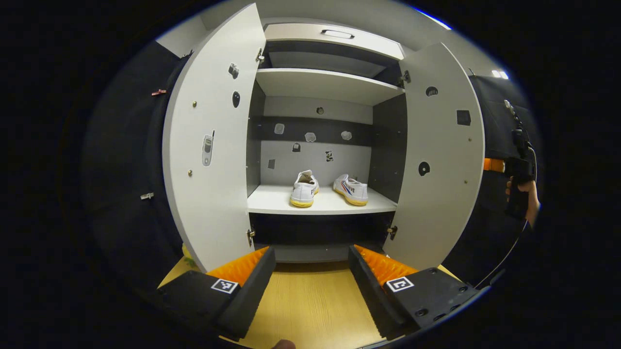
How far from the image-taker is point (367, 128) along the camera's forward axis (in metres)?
0.649

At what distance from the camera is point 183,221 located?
12.6 centimetres

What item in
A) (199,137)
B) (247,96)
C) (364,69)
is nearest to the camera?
(199,137)

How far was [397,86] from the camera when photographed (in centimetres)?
38.9

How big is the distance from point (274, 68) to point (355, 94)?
0.395m

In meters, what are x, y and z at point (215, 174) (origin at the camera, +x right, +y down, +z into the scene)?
(-0.151, -0.004, 0.215)

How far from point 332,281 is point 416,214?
377 mm

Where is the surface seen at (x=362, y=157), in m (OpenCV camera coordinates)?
(0.241, -0.100, 0.674)

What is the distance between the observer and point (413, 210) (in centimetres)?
33.9

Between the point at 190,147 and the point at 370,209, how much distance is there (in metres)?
0.433

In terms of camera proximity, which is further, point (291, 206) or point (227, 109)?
point (291, 206)

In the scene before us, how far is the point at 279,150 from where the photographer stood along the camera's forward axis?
630 mm

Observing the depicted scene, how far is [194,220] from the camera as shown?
5.92 inches

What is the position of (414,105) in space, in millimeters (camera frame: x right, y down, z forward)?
(304, -234, 331)

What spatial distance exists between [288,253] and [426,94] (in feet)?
2.188

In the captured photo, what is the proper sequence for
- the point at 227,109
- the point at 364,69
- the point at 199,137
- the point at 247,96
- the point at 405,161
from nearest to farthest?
1. the point at 199,137
2. the point at 227,109
3. the point at 247,96
4. the point at 405,161
5. the point at 364,69

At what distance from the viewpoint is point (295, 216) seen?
0.654 m

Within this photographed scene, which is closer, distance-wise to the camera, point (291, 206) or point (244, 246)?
point (244, 246)

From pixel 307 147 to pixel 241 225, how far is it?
1.445 feet

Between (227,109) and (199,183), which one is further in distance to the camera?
(227,109)

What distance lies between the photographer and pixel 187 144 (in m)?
0.137

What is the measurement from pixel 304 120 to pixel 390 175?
1.373 feet

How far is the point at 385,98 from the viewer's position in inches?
19.08
